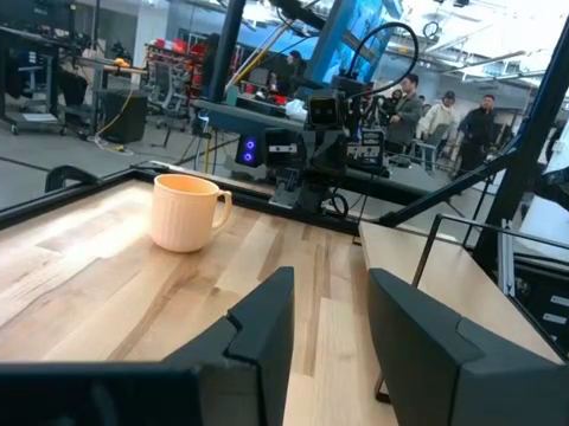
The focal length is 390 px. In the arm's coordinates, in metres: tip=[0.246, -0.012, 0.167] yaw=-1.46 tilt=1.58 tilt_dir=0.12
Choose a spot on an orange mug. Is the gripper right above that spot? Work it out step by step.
Orange mug: pixel (185, 211)
Where the gripper would land: below the picture
Error right in the picture ≈ -0.112 m
Error up in the picture ≈ 0.298 m
Picture right, in the arm's axes = (cos(yaw), sin(yaw)) = (cos(-1.46), sin(-1.46)) = (0.111, -0.994)
Picture up, in the arm's axes = (-sin(yaw), cos(yaw)) = (0.994, 0.111)
Move = error right · picture right + error up · picture up = -0.112 · (0.111, -0.994) + 0.298 · (0.994, 0.111) = (0.284, 0.144) m
New position = tip + move = (0.246, -0.012) + (0.284, 0.144) = (0.530, 0.132) m
Distance to move = √(0.284² + 0.144²) = 0.318 m
Lined up (within 0.02 m)? 0.318 ≥ 0.02, so no
